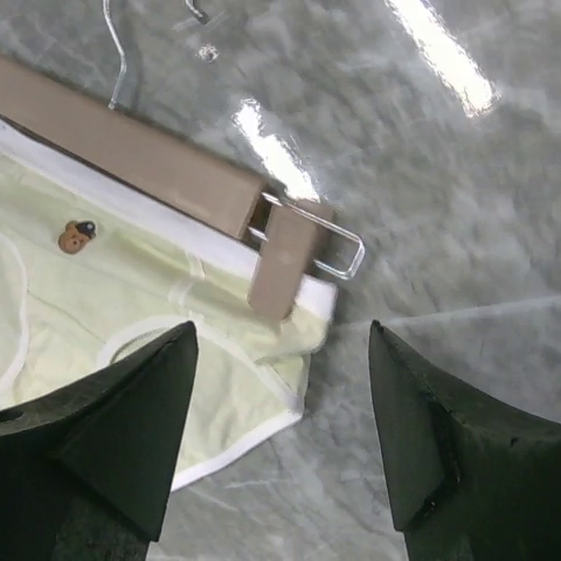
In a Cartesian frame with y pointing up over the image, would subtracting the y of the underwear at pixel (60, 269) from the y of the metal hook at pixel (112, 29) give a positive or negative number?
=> positive
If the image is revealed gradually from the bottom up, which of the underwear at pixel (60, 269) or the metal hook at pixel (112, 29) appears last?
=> the metal hook
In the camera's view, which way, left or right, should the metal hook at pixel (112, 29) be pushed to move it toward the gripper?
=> right
